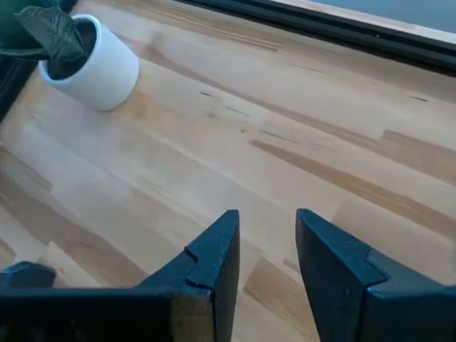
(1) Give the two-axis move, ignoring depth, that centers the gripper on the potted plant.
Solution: 18 centimeters left / 5 centimeters up
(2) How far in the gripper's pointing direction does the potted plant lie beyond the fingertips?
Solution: Around 29 centimeters
